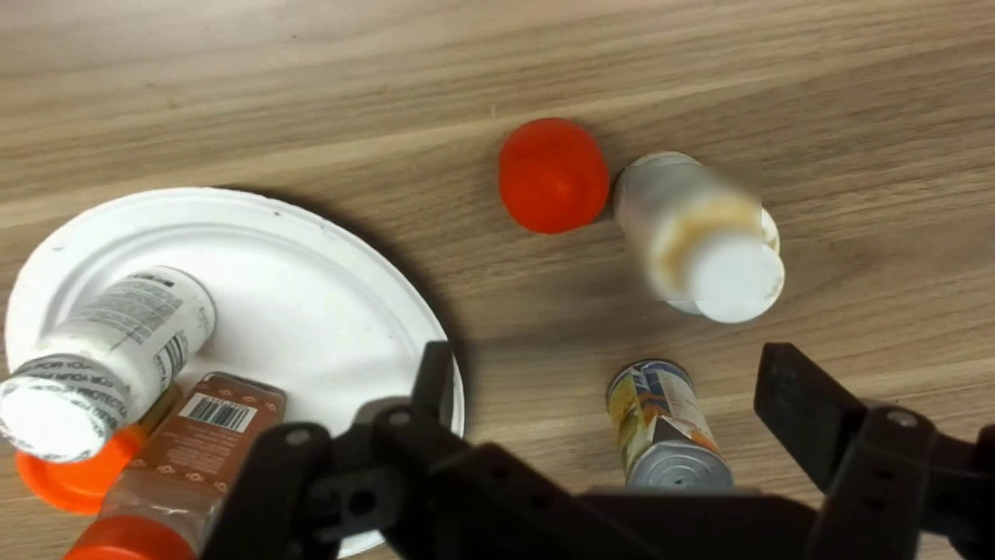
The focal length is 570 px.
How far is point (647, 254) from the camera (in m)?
0.187
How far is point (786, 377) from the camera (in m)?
0.145
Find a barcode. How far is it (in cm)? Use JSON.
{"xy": [222, 413], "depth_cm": 26.9}
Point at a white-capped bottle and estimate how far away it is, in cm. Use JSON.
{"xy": [703, 239], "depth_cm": 16.9}
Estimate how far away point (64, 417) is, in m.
0.201
